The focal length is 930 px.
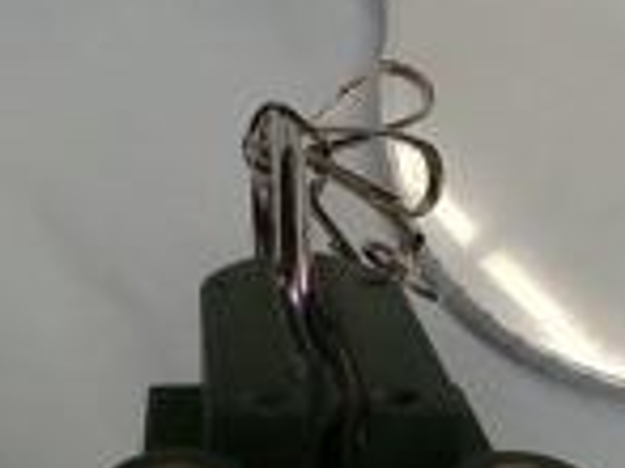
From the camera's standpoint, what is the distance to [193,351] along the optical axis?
0.27 meters

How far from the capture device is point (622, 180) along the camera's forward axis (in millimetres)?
263

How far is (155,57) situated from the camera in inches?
11.44

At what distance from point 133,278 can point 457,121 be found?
10.4 centimetres

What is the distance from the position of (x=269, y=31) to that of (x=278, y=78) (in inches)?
0.63

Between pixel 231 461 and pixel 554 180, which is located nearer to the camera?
pixel 231 461

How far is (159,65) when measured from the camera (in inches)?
11.40

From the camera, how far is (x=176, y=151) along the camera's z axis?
0.28 metres

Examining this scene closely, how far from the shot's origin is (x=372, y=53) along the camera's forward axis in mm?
288

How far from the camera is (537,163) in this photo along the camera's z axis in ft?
0.87

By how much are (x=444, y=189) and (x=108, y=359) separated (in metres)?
0.11

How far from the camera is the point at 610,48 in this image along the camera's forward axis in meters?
0.27

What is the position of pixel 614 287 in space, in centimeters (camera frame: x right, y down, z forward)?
(8.0, 1.5, 25.6)

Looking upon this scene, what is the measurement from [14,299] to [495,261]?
0.462 feet

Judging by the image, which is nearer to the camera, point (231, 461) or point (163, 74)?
point (231, 461)

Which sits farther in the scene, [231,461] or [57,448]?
[57,448]

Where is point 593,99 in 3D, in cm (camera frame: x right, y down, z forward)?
(7.7, -3.7, 26.9)
